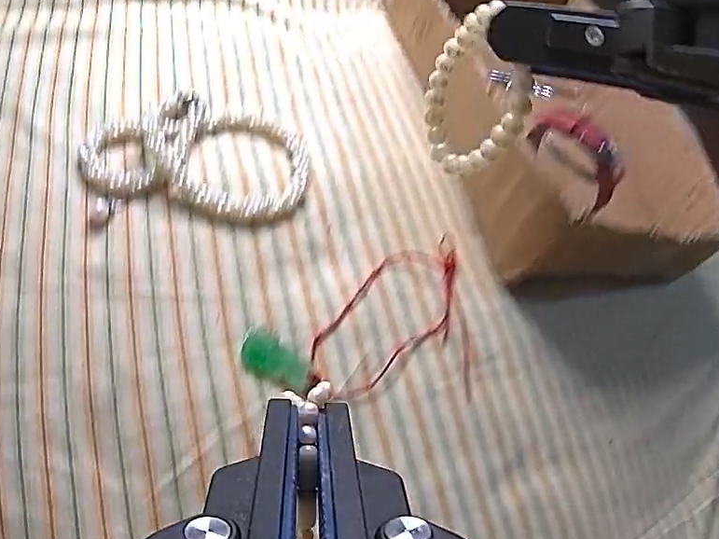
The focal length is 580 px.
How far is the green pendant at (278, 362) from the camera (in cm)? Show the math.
Actual size: about 3.0 cm
Opposite edges: (240, 344), (309, 378)
Size in the image = sqrt((309 - 240)^2 + (378 - 344)^2) = 77 px
Distance from the camera = focal length * actual size / size in the image = 580 * 3.0 / 77 = 22.6 cm
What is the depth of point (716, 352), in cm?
31.0
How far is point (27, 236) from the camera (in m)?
0.22
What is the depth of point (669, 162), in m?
0.33
